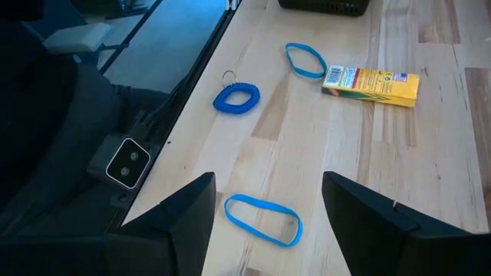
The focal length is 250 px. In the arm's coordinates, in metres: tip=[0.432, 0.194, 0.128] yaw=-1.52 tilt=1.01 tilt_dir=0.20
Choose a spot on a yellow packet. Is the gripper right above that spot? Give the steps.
Yellow packet: pixel (371, 84)
Where the gripper would land: (299, 248)
Offset right in the image ≈ 0.097 m
Offset up in the image ≈ 0.158 m
Image right, in the arm's axes = (cos(yaw), sin(yaw)) = (cos(-1.52), sin(-1.52)) = (0.051, -0.999)
Image up, in the arm's axes = (-sin(yaw), cos(yaw)) = (0.999, 0.051)
Move = offset right × image right + offset up × image up = 0.097 × (0.051, -0.999) + 0.158 × (0.999, 0.051) = (0.163, -0.089) m
New position = tip + move = (0.432, 0.194) + (0.163, -0.089) = (0.595, 0.105) m
Length of the move = √(0.163² + (-0.089)²) = 0.186 m
Lined up (within 0.02 m)? 0.186 ≥ 0.02, so no
